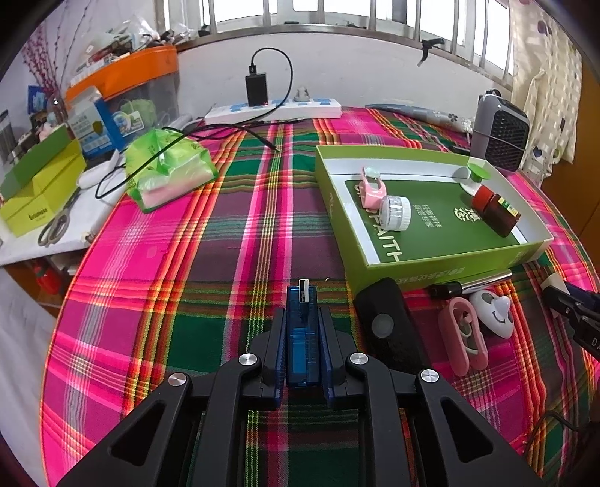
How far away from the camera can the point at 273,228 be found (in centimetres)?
18.2

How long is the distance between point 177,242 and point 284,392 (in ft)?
0.469

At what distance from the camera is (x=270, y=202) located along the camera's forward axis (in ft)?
0.667

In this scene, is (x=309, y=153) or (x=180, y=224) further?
(x=309, y=153)

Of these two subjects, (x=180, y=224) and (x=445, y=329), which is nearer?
(x=445, y=329)

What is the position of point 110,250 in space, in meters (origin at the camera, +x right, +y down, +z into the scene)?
(-0.186, -0.004, 0.172)

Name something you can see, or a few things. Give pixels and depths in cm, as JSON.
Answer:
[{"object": "blue USB stick", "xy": [302, 337], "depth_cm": 10.2}, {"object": "black case", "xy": [386, 326], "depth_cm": 10.7}, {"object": "tray", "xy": [431, 268], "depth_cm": 12.0}, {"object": "pink case", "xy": [464, 341], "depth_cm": 10.5}, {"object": "pink clip", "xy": [371, 187], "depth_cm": 18.0}]

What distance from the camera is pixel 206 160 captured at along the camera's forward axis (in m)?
0.214

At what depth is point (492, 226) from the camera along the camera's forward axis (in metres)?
0.179

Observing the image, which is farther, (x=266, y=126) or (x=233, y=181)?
(x=266, y=126)

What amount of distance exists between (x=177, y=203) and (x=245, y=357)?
192 mm

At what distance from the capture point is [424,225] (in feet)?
0.588

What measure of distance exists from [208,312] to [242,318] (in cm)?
2.3

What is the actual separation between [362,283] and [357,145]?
14.8 cm

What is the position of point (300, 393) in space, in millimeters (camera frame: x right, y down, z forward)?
(1, 72, 105)

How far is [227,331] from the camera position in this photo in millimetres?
128

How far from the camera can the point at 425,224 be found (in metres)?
0.180

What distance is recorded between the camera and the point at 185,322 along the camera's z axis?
131 mm
